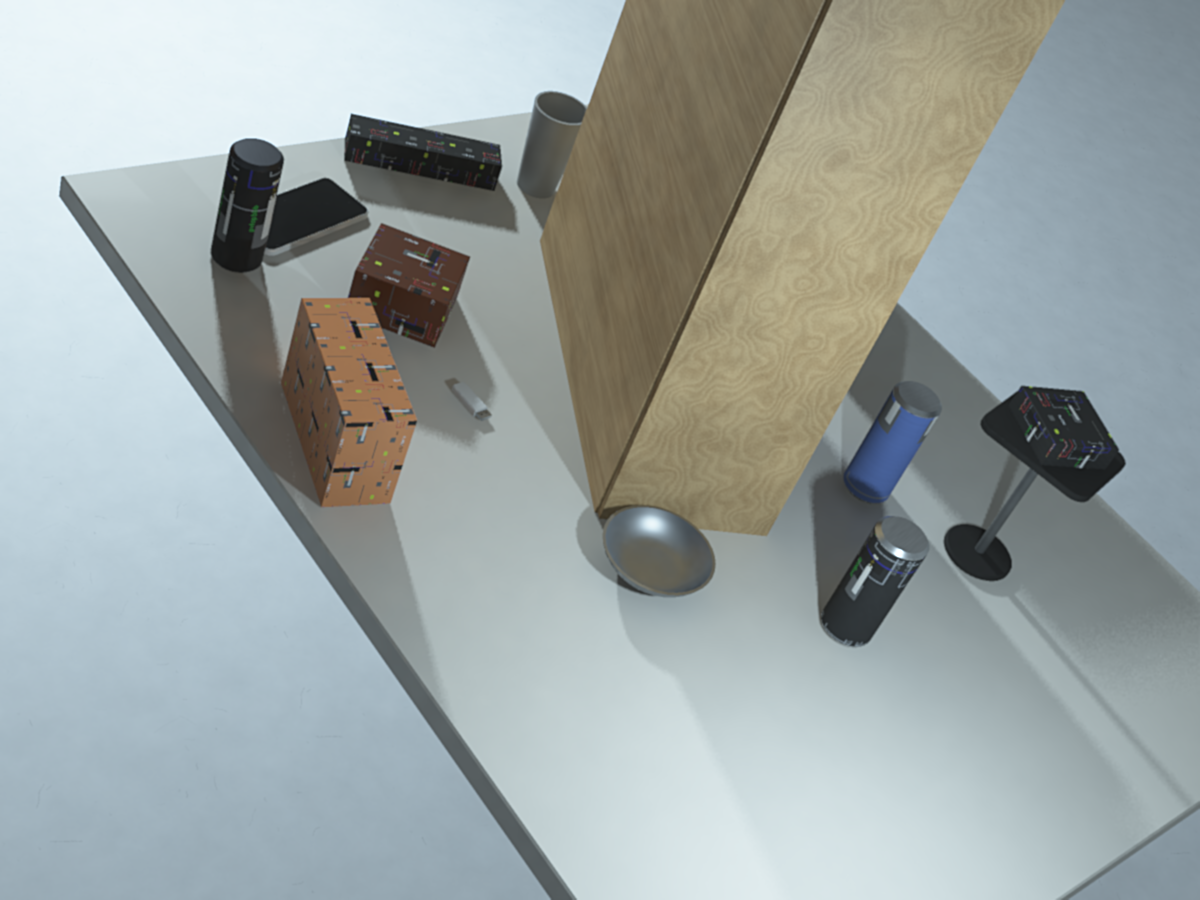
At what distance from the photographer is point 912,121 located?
50.07 inches

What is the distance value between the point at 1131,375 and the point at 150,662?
234.1 centimetres

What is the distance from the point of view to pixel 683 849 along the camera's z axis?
1304 millimetres

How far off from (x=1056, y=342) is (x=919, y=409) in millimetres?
2188

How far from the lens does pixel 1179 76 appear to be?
5001 millimetres

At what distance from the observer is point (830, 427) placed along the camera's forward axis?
5.789 feet

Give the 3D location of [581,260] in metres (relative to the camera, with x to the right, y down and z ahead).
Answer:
(-0.019, -0.197, 1.685)

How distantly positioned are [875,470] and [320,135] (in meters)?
2.011

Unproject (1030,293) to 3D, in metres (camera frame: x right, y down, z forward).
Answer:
(1.006, -0.366, 3.782)

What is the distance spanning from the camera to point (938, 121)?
1.276 m

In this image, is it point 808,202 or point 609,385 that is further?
point 609,385

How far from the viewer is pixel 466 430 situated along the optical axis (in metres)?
1.580

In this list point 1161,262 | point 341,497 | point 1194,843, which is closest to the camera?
point 341,497

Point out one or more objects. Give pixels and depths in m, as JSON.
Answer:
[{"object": "box", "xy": [347, 402], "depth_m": 1.396}]

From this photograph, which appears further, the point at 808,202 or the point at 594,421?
the point at 594,421

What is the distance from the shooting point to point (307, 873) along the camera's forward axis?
213.3cm

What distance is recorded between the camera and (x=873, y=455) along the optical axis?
165.2cm

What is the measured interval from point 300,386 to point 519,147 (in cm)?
60.1
